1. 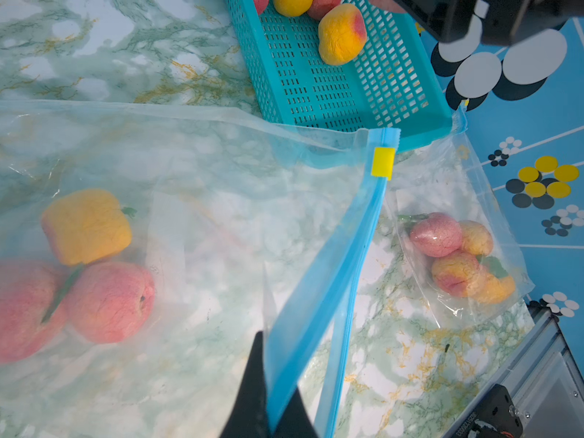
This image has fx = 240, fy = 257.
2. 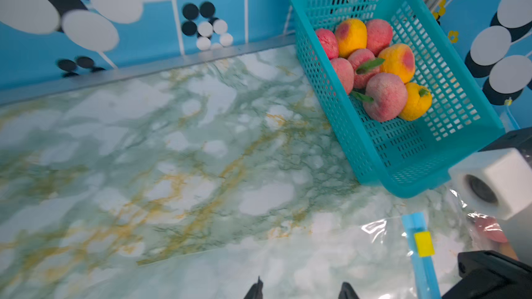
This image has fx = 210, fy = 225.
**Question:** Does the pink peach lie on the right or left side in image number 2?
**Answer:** Right.

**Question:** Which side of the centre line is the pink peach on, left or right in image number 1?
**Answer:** Left.

